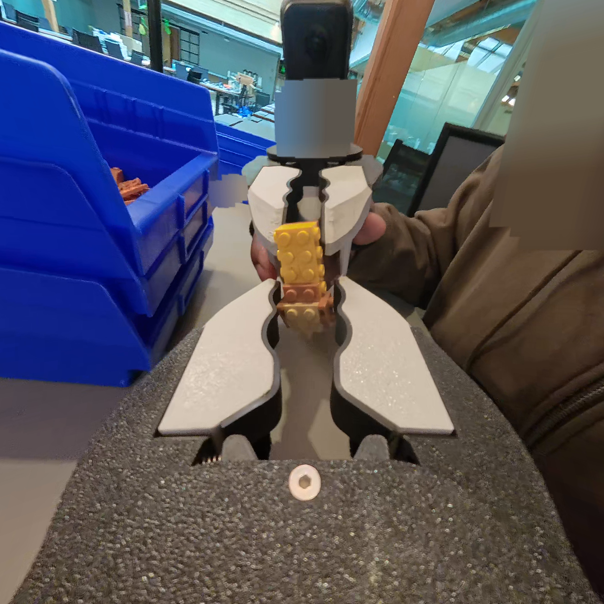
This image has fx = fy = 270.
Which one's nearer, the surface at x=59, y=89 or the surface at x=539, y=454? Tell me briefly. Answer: The surface at x=59, y=89, it seems.
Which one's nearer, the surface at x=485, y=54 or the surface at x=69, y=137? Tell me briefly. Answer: The surface at x=69, y=137, it seems.
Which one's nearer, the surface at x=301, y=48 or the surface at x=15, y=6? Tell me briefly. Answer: The surface at x=301, y=48, it seems.
